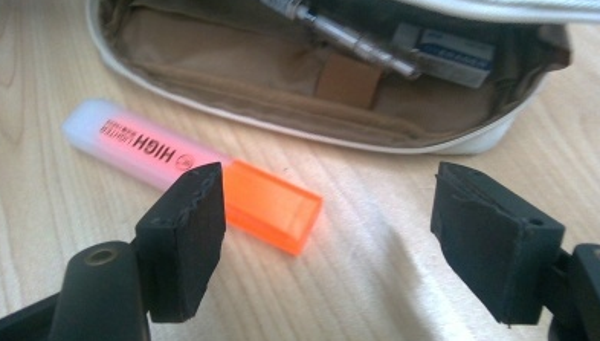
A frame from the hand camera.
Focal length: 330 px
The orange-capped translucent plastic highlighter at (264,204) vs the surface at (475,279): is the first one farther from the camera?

yes

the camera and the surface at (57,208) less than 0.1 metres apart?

no

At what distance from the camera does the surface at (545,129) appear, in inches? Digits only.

5.8

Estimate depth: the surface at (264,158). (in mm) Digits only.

149

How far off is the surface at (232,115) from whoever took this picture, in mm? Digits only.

150

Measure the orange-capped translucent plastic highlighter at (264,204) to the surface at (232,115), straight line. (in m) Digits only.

0.048

